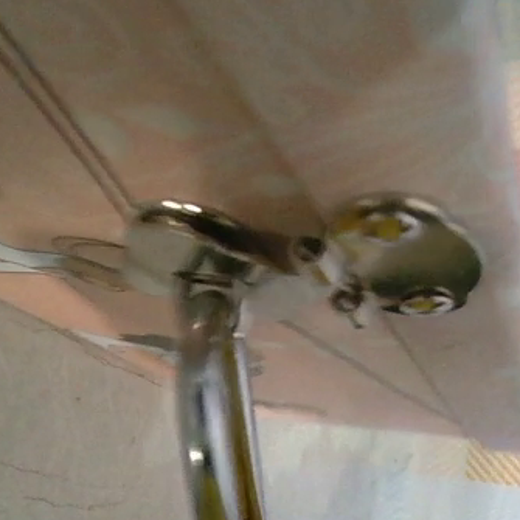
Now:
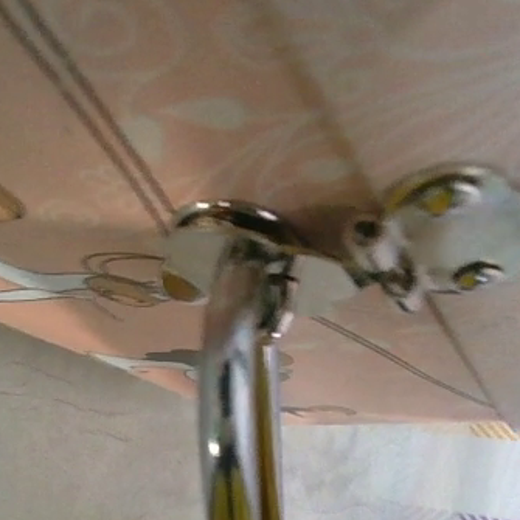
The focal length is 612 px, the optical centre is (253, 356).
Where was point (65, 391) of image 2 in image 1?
[37, 486]
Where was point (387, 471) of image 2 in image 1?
out of view
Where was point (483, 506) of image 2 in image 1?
out of view
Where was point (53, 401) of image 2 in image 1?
[22, 499]
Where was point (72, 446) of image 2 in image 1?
out of view
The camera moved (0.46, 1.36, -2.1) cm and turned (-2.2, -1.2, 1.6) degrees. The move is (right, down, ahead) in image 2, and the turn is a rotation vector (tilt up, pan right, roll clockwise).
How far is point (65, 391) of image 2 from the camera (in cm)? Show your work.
Same point in image 1: (37, 486)
Lens distortion: small
Corrected for the turn = (37, 486) rotated by (2.2, 1.2, -1.6) degrees = (56, 467)
Parallax in y = 467 - 391 = 76 px
Pixels from centre = 467 - 356 = 111 px
Depth = (focal length * move down - pixels from centre * move ahead) / parallax = (612 * 1.36 - 111 * (-2.1)) / 76 = (832.32 - (-233.1)) / 76 = 1065.42 / 76 = 14.0 cm
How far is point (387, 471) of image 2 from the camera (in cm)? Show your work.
Same point in image 1: out of view, so can't triangulate
Depth ≈ 37.5 cm
